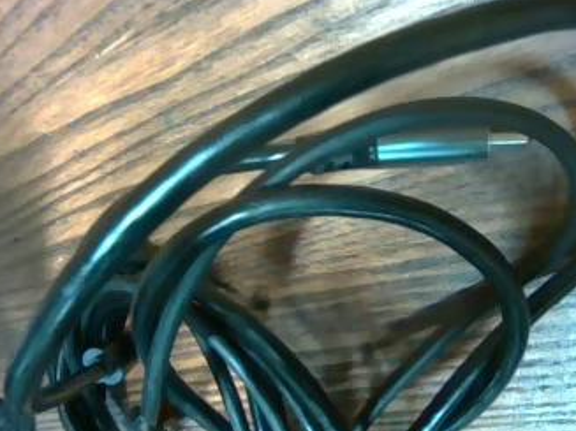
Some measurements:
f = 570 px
| the plug near (450, 148) depth estimate | 101 millimetres |
| the spot at pixel (210, 426) z-depth | 158 millimetres |
| the spot at pixel (78, 382) z distance from camera | 166 millimetres |
| the spot at pixel (305, 255) distance from lens | 141 millimetres |
| camera depth of the spot at pixel (206, 380) | 173 millimetres |
| depth at the spot at pixel (571, 389) | 118 millimetres |
| distance from camera to the spot at pixel (513, 284) | 104 millimetres |
| the plug near (450, 148) to the spot at pixel (30, 71) straight line | 120 millimetres |
